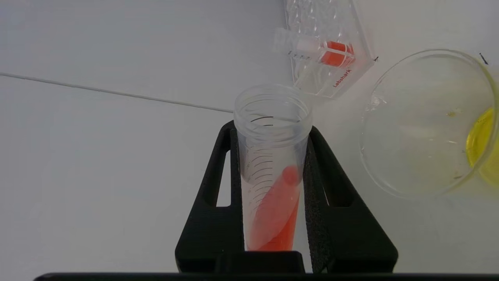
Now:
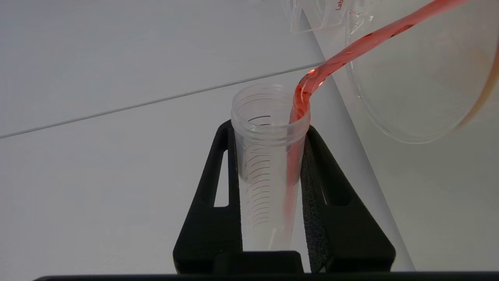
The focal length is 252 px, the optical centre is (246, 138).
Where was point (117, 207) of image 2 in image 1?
[62, 188]
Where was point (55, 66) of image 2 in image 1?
[49, 22]
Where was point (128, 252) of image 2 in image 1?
[55, 241]
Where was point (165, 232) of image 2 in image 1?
[107, 230]
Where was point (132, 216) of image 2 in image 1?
[75, 203]
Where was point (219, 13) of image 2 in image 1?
[228, 46]
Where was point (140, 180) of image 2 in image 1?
[99, 167]
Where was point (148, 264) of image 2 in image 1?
[74, 260]
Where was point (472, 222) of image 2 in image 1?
out of view
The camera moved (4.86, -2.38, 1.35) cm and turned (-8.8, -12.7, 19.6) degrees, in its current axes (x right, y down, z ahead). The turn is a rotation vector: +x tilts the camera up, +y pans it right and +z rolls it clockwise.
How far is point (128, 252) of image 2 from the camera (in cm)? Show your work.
Match in image 1: (55, 241)
Lens distortion: small
Without the rotation = (55, 241) rotated by (8.8, 12.7, -19.6) degrees = (169, 229)
Parallax in x = 169 − 128 = 41 px
Pixels from centre = 169 − 246 = -77 px
Depth = (focal length × move right − pixels from centre × move ahead) / parallax = (252 × 4.86 − (-77) × 1.35) / 41 = (1224.72 − (-103.95)) / 41 = 1328.67 / 41 = 32.4 cm
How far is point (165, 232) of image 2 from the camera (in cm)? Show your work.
Match in image 1: (107, 230)
Lens distortion: small
Without the rotation = (107, 230) rotated by (8.8, 12.7, -19.6) degrees = (204, 210)
Parallax in x = 204 − 165 = 39 px
Pixels from centre = 204 − 246 = -42 px
Depth = (focal length × move right − pixels from centre × move ahead) / parallax = (252 × 4.86 − (-42) × 1.35) / 39 = (1224.72 − (-56.7)) / 39 = 1281.42 / 39 = 32.9 cm
